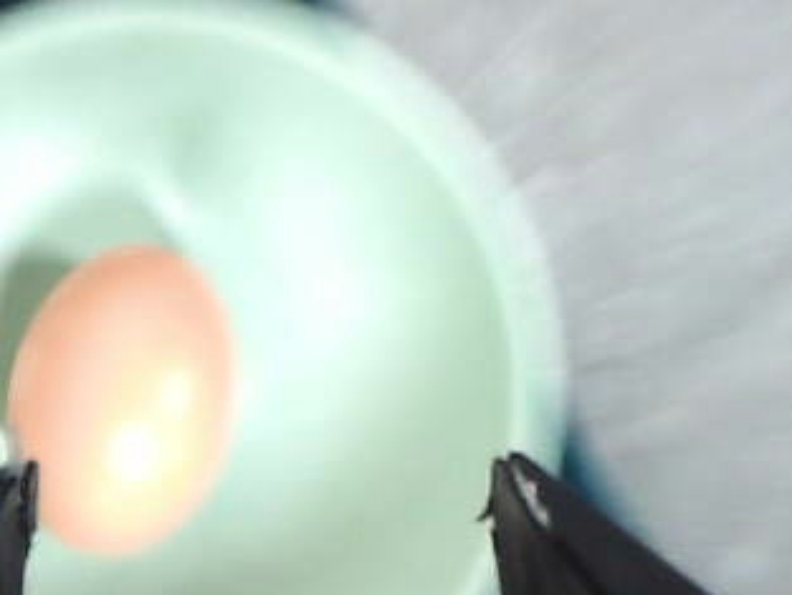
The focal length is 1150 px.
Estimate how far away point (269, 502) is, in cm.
25.2
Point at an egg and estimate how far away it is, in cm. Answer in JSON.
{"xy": [122, 368], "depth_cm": 22.7}
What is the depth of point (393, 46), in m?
0.285
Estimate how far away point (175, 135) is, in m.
0.241
